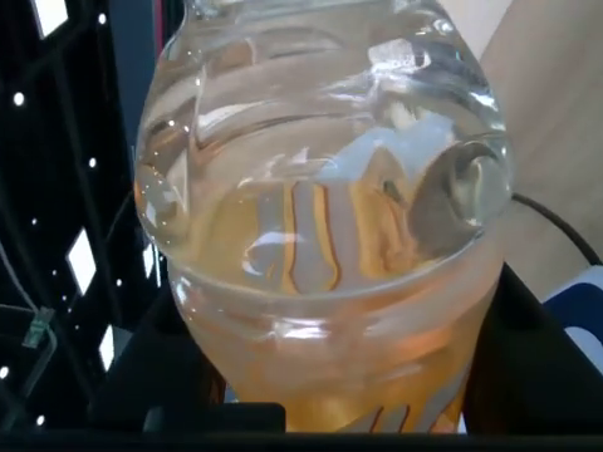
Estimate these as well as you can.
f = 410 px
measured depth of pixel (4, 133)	288.1cm.
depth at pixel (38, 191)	323.9cm.
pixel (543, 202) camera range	28.1cm.
